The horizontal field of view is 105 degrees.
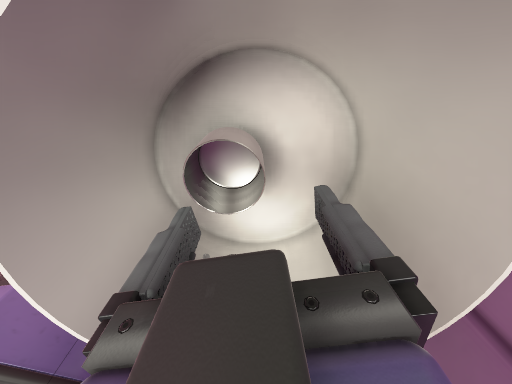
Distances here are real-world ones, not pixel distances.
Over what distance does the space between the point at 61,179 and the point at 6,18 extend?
11.4cm

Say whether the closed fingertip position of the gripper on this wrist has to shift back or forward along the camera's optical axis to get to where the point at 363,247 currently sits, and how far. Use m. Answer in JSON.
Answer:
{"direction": "back", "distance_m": 0.069}

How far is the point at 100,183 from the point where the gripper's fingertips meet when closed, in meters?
0.156

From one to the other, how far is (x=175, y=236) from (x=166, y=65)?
0.161 m

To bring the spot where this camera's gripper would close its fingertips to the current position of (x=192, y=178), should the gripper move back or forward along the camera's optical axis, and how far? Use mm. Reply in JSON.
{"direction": "forward", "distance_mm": 109}

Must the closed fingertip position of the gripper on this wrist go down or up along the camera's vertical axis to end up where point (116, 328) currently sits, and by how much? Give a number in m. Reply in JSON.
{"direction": "down", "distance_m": 0.030}

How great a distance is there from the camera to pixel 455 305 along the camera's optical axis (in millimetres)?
158

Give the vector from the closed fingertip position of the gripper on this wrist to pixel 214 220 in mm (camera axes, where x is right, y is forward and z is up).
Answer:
(-74, 203, -37)

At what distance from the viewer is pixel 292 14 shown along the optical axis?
134 mm

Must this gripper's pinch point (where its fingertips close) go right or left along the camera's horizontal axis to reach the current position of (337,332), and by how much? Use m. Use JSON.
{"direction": "right", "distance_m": 0.023}

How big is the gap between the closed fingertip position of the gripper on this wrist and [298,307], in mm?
100

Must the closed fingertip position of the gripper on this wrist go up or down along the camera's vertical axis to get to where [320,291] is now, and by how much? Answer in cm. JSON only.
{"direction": "down", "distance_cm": 1.7}

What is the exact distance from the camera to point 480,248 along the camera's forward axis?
0.144 meters

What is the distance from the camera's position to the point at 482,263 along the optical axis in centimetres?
14.3

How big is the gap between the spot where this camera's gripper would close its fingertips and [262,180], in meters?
0.110

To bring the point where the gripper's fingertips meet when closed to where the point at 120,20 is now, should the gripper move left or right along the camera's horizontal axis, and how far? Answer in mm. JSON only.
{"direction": "left", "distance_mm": 67}

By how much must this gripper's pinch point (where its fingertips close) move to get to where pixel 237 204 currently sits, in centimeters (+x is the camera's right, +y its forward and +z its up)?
(-2.5, 12.1, -0.2)

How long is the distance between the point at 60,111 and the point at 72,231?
0.330 ft

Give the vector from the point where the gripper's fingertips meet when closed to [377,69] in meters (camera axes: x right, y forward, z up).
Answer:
(0.099, 0.001, 0.113)

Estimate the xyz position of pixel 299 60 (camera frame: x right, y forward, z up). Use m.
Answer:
(0.053, 0.241, 0.160)
